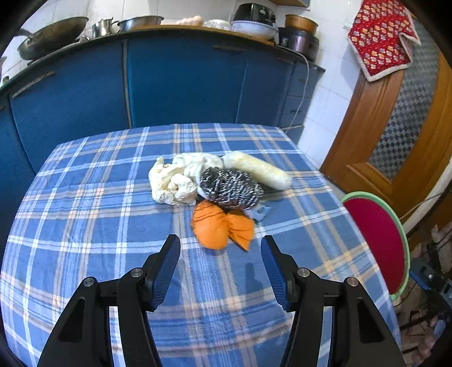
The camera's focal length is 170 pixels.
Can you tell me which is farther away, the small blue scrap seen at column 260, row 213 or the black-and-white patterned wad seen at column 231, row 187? small blue scrap
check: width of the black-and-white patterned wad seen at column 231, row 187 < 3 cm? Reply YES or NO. NO.
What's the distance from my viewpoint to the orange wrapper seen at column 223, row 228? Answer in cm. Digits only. 16.3
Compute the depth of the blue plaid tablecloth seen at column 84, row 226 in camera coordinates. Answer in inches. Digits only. 6.3
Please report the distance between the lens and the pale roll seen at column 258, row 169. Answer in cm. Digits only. 18.5
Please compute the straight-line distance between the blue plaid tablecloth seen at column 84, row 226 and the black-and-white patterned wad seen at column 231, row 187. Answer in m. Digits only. 0.181
